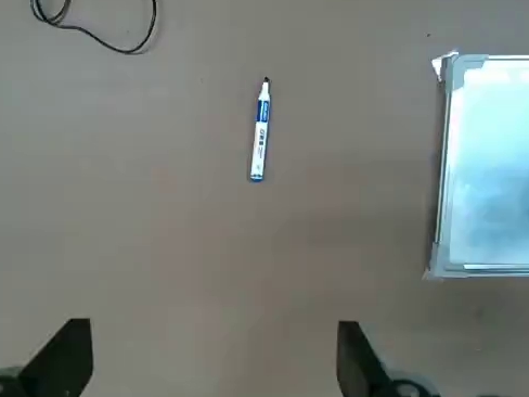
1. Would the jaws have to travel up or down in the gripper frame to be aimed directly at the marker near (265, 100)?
up
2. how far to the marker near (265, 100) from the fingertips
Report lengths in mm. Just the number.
429
